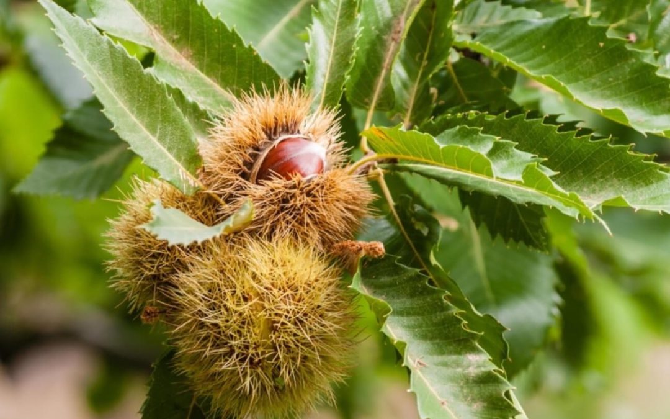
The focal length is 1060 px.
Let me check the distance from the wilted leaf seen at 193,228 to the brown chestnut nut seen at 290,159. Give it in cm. The distance of the wilted leaf seen at 193,228 from the brown chestnut nut seen at 290,159 is about 5.6 cm.
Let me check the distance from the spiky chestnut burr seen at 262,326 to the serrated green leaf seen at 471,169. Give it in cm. The distance of the spiky chestnut burr seen at 262,326 from the serrated green leaf seen at 471,169 is about 8.2 cm.
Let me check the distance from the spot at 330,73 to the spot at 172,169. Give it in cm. The distance of the spot at 330,73 from the spot at 172,169 is about 7.5 cm.
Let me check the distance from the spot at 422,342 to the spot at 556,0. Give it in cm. The distance of the spot at 422,342 from the spot at 556,0 is about 19.8 cm.
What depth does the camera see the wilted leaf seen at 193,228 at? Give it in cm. The wilted leaf seen at 193,228 lies at roughly 31.2 cm from the camera.
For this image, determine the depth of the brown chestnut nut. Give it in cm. The brown chestnut nut lies at roughly 35.6 cm from the camera.
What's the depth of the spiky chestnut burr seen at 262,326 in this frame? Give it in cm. The spiky chestnut burr seen at 262,326 lies at roughly 32.7 cm from the camera.
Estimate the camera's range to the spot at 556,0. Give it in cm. The z-distance from the camera to the spot at 556,0 is 47.3 cm.
